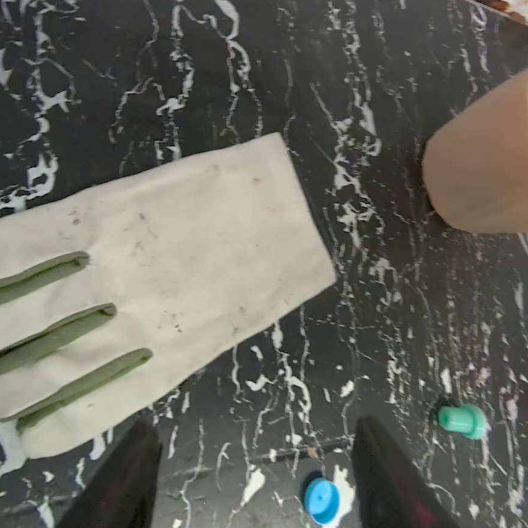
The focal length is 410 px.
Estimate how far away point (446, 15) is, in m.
0.490
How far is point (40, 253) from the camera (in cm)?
24.7
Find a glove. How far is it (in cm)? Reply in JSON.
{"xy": [118, 283], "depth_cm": 26.1}
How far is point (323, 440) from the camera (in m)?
0.312
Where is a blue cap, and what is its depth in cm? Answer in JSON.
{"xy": [323, 502], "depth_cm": 29.9}
